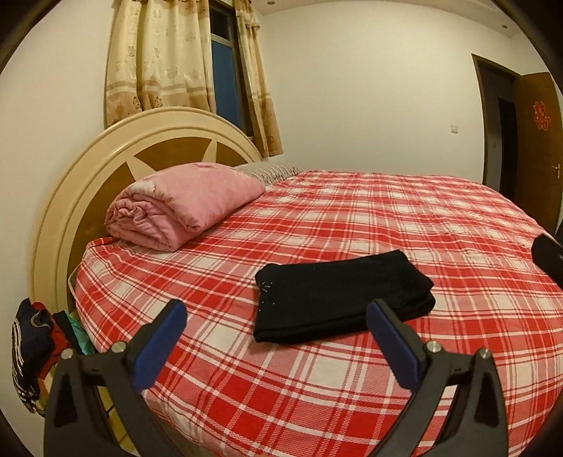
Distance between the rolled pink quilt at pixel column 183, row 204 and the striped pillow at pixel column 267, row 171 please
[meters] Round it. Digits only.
0.79
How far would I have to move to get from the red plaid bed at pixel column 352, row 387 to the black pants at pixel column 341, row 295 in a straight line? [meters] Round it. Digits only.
0.14
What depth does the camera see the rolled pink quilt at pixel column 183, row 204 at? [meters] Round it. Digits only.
0.55
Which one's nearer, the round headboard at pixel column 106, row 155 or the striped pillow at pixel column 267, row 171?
round headboard
